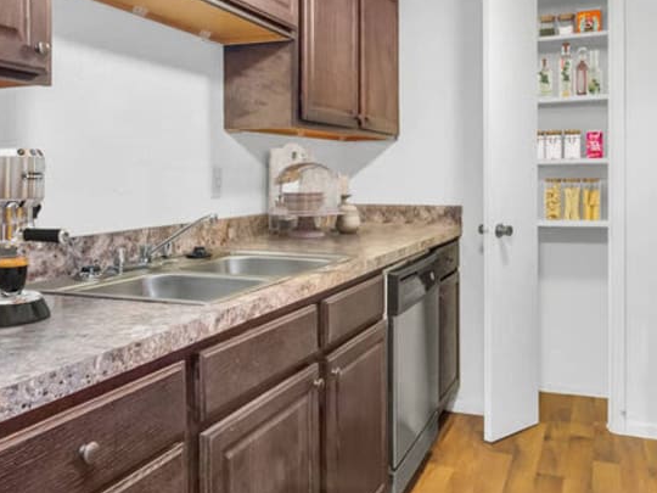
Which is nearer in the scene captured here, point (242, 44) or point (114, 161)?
point (114, 161)

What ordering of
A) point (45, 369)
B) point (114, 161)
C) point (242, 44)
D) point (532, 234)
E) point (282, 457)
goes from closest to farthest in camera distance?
point (45, 369) → point (282, 457) → point (114, 161) → point (242, 44) → point (532, 234)

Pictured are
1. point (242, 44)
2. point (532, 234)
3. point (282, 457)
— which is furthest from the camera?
point (532, 234)

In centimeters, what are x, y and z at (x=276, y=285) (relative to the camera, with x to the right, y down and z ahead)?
(-12, 9, 163)

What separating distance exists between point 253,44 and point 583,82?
5.90ft

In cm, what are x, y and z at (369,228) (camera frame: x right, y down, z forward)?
(21, -9, 357)

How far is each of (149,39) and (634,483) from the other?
2.45 meters

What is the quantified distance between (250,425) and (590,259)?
2794mm

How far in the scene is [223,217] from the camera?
9.01 ft

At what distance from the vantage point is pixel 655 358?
3.30 meters

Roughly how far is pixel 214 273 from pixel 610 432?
2.19 metres

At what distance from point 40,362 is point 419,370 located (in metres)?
1.95

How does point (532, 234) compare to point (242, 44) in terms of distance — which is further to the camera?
point (532, 234)

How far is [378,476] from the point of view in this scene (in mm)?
2322

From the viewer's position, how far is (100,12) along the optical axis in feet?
6.69

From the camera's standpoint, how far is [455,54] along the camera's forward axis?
362cm

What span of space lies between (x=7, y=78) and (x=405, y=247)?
1.55m

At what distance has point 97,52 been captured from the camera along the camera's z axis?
6.66 ft

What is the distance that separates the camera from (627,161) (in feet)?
10.8

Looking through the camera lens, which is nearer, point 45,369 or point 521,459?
point 45,369

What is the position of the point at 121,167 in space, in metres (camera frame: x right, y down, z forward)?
(-0.63, -0.24, 2.13)

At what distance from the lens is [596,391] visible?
3780mm

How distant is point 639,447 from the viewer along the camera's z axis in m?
3.15
